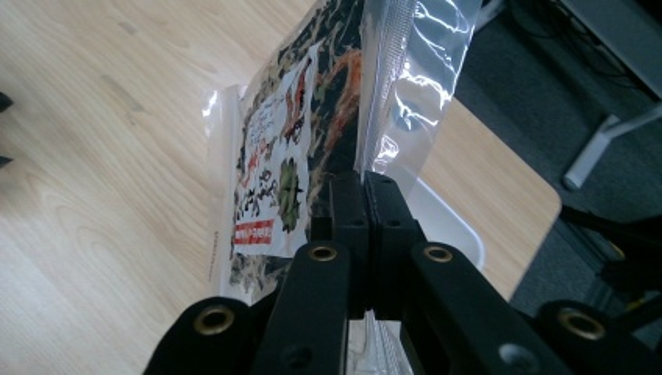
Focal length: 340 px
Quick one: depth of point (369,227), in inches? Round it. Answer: 3 in
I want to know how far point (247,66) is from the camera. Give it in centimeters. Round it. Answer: 43 cm
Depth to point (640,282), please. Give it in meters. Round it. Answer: 1.06 m
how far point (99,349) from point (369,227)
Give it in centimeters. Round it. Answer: 34 cm
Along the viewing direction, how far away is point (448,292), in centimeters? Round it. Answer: 6 cm
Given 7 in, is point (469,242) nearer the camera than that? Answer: No
